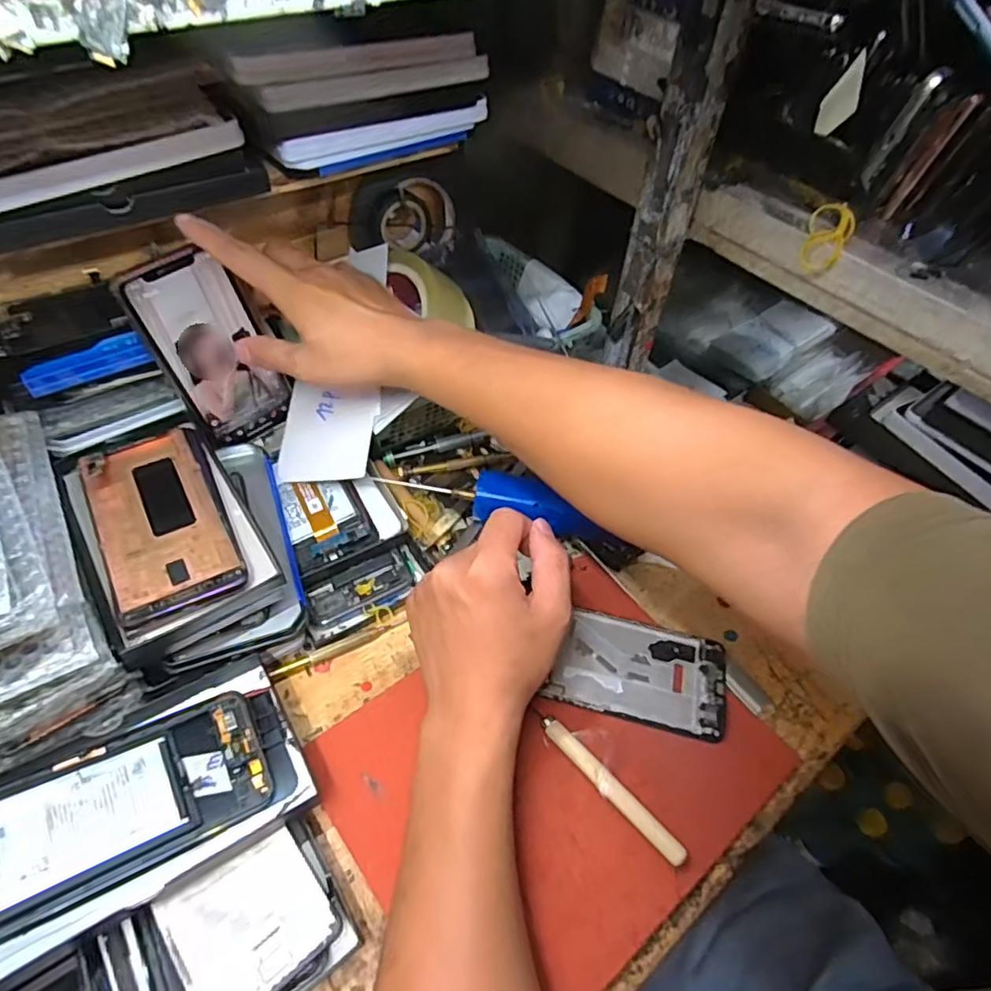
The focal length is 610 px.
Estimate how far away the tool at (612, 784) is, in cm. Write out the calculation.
Edge pixels: (538, 715), (684, 864)
True span across the line of sight ≈ 12.9 cm
Span in the image = √((684 - 538)² + (864 - 715)²) = 209 px
Depth = focal length · true span / span in the image = 610 · 12.9 / 209 = 37.7 cm
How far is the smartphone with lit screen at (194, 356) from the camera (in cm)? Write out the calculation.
Edge pixels: (156, 260), (268, 431)
True span across the line of sight ≈ 15.1 cm
Span in the image = √((268 - 156)² + (431 - 260)²) = 204 px
Depth = focal length · true span / span in the image = 610 · 15.1 / 204 = 45.2 cm
